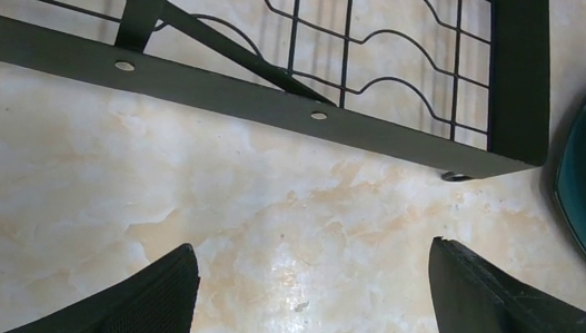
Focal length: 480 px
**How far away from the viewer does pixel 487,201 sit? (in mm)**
367 millimeters.

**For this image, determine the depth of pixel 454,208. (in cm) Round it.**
35 centimeters.

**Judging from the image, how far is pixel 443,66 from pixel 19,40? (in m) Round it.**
0.28 meters.

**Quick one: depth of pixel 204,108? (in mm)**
284 millimeters.

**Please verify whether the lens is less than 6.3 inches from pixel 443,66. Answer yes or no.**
No.

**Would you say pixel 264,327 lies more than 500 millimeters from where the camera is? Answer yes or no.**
No.

